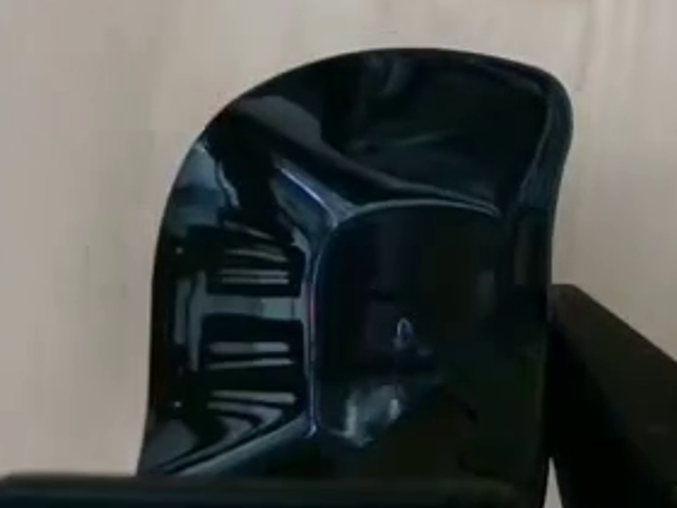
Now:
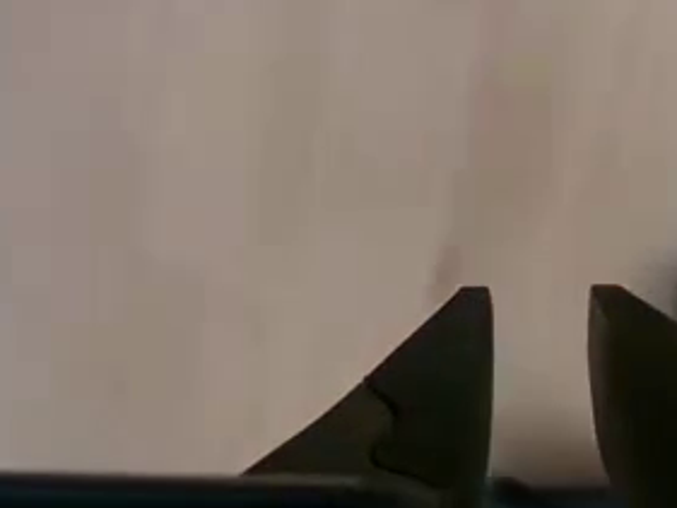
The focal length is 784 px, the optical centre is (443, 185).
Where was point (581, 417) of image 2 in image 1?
on the gripper
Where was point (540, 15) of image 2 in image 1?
hidden
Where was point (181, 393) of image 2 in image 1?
out of view
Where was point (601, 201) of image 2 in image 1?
hidden
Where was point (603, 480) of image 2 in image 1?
on the gripper
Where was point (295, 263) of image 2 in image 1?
out of view
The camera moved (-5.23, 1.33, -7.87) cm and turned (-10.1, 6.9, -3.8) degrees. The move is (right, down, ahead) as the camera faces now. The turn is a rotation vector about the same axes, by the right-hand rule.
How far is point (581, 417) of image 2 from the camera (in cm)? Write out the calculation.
In image 1: it moves with the camera, so can't triangulate
Depth by eye ~ 8.6 cm
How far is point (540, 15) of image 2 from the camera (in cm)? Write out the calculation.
In image 1: hidden, so can't triangulate
Depth by eye ~ 25.5 cm
